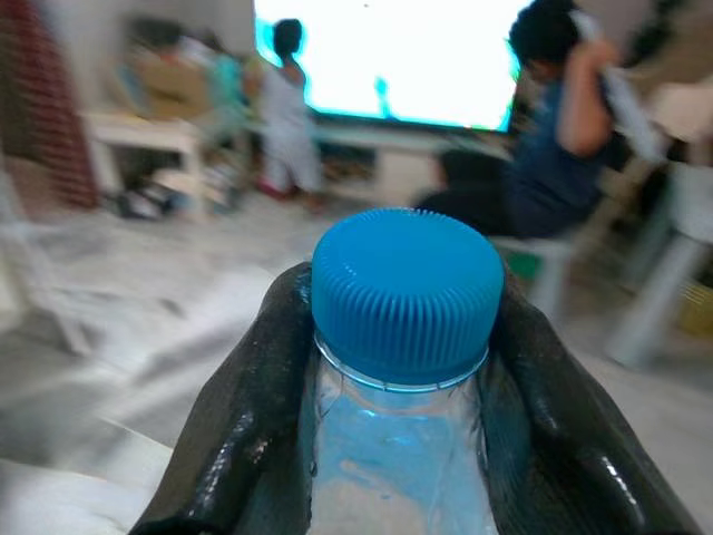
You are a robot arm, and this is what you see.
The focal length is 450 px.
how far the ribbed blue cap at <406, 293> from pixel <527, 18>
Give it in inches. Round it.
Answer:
It comes to 48 in.
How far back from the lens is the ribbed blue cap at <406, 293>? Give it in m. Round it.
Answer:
About 0.06 m from the camera.
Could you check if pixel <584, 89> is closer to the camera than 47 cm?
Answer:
No.
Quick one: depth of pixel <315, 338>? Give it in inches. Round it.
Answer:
That's 3 in.
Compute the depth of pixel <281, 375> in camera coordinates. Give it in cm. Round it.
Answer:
6 cm.
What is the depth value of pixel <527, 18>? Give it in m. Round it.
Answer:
1.06 m or so.
